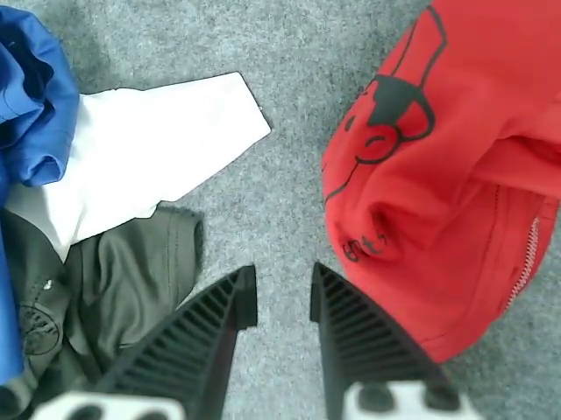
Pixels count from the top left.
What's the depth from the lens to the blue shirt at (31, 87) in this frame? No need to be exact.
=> About 9 in.
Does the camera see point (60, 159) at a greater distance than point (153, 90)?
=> Nope.
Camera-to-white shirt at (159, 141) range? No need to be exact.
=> About 10 in.
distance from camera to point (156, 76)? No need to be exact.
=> About 10 in.
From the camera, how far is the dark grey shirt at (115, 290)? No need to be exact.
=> About 10 in.
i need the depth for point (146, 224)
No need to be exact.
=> About 10 in.
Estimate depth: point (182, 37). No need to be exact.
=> About 10 in.
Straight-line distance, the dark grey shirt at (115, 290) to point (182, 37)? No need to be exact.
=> About 7 in.
